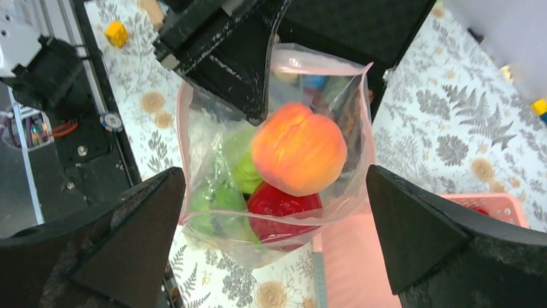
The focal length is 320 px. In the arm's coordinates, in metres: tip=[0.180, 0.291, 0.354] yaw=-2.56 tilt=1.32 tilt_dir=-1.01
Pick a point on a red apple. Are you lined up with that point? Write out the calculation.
Red apple: at (270, 201)
Spot straight below the gripper: (256, 248)
Gap right in the image ≈ 0.007 m
Gap up in the image ≈ 0.022 m
Image right, in the arm's axes = (cos(yaw), sin(yaw)) = (cos(-2.56), sin(-2.56)) = (-0.836, -0.549)
Image up, in the arm's axes = (-sin(yaw), cos(yaw)) = (0.549, -0.836)
Move = gap right × image right + gap up × image up = 0.007 × (-0.836, -0.549) + 0.022 × (0.549, -0.836) = (0.006, -0.022) m
Goal = tip + move = (0.180, 0.291) + (0.006, -0.022) = (0.186, 0.269) m
Distance to move = √(0.006² + (-0.022)²) = 0.023 m
Lined up (within 0.02 m)? 0.023 ≥ 0.02, so no
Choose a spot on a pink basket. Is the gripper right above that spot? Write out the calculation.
Pink basket: at (357, 283)
Spot straight below the gripper: (256, 248)
Gap right in the image ≈ 0.145 m
Gap up in the image ≈ -0.046 m
Image right, in the arm's axes = (cos(yaw), sin(yaw)) = (cos(-2.56), sin(-2.56)) = (-0.836, -0.549)
Image up, in the arm's axes = (-sin(yaw), cos(yaw)) = (0.549, -0.836)
Move = gap right × image right + gap up × image up = 0.145 × (-0.836, -0.549) + (-0.046) × (0.549, -0.836) = (-0.146, -0.041) m
Goal = tip + move = (0.180, 0.291) + (-0.146, -0.041) = (0.034, 0.250) m
Distance to move = √((-0.146)² + (-0.041)²) = 0.152 m
Lined up (within 0.02 m)? 0.152 ≥ 0.02, so no
